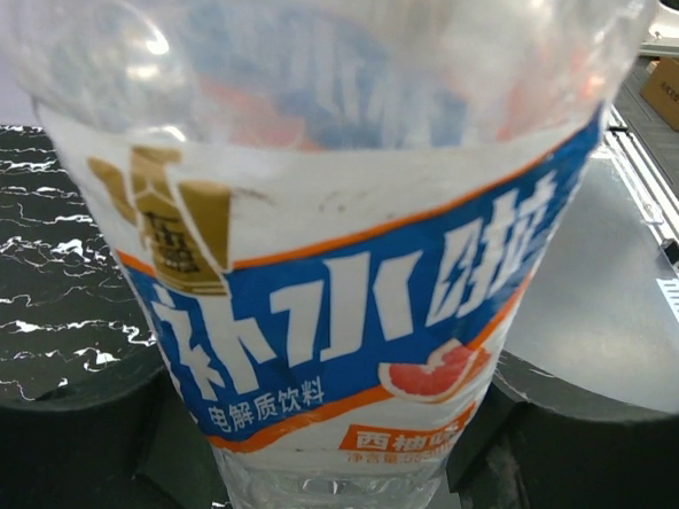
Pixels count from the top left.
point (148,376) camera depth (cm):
8.4
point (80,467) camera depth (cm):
6.2
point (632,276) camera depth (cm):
68.0
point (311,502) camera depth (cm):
9.9
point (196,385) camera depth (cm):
7.5
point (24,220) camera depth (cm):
63.6
